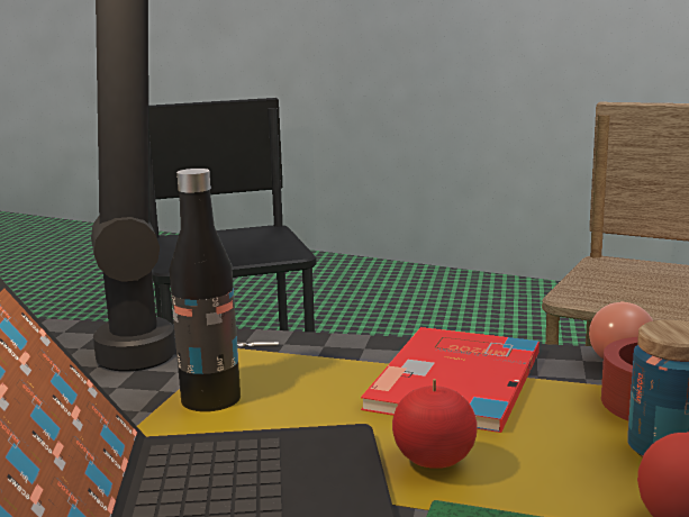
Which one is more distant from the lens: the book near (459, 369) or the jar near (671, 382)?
The book, it's more distant.
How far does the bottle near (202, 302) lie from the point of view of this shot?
Roughly 781 millimeters.
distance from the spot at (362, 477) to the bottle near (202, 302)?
227 millimeters
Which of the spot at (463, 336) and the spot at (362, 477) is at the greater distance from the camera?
The spot at (463, 336) is the farther one.
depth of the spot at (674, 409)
Maybe 679 millimeters.
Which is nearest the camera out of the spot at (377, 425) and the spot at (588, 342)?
the spot at (377, 425)
